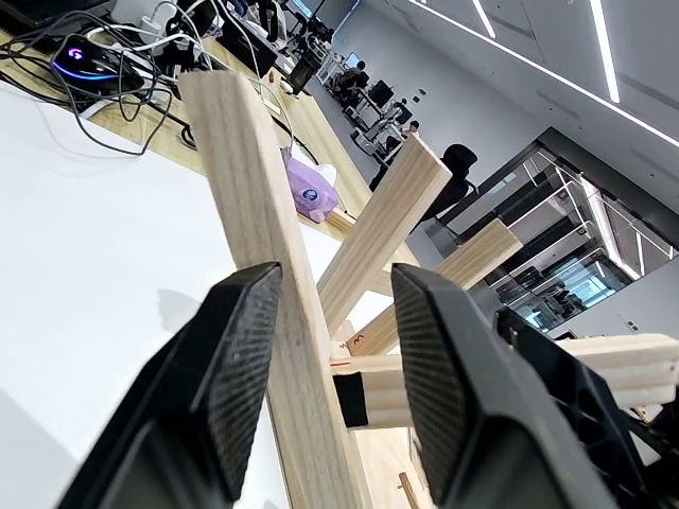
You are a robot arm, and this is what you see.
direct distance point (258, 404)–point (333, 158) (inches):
42.4
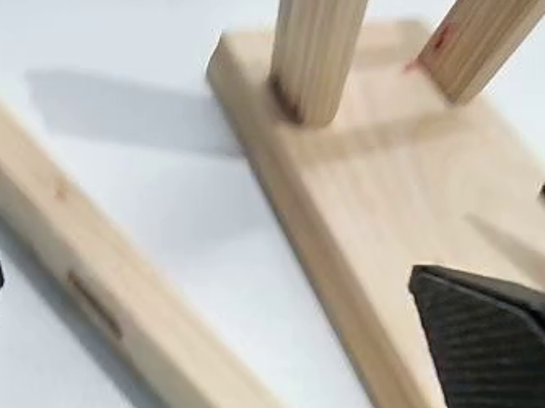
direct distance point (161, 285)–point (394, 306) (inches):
3.7
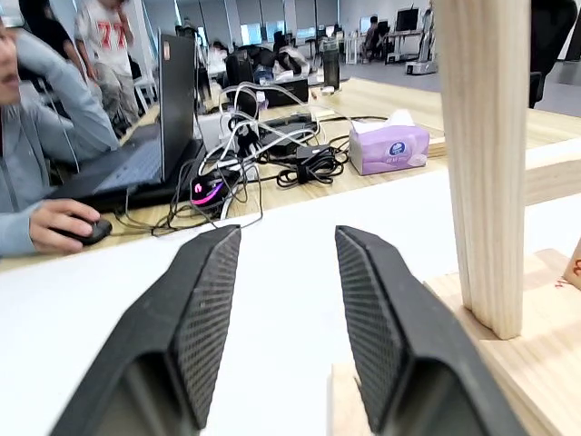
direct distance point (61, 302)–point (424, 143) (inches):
22.6
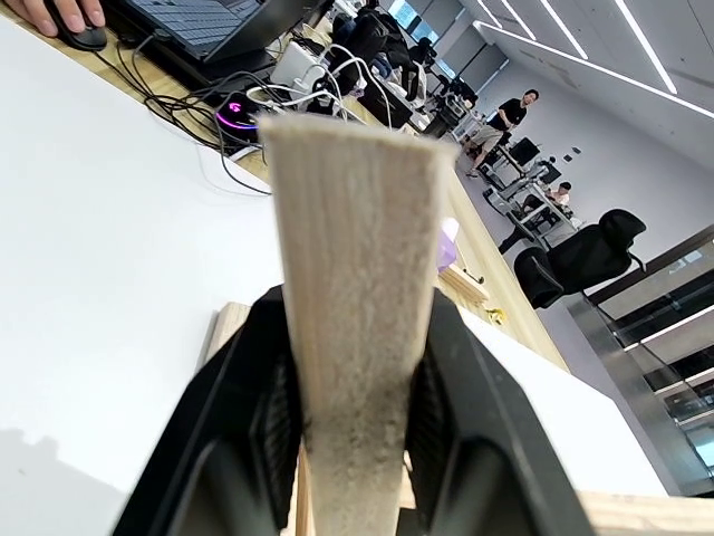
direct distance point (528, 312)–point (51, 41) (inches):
40.2
